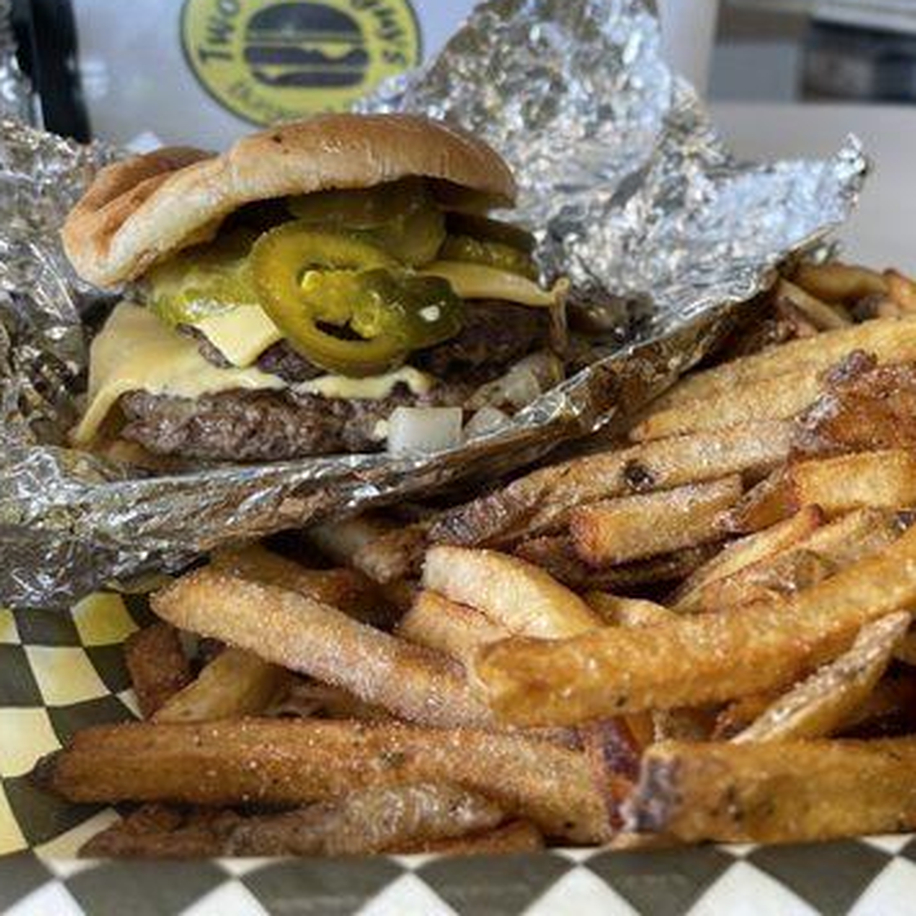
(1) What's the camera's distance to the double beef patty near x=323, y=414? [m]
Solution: Looks like 0.418 m.
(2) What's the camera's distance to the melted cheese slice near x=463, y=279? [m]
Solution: Looks like 0.442 m.
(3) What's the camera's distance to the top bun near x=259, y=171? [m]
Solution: Looks like 0.400 m.
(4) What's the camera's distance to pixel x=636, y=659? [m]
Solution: Looks like 0.316 m.
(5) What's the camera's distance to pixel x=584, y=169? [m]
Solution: Looks like 0.551 m.
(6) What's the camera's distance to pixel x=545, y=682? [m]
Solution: Looks like 0.309 m.
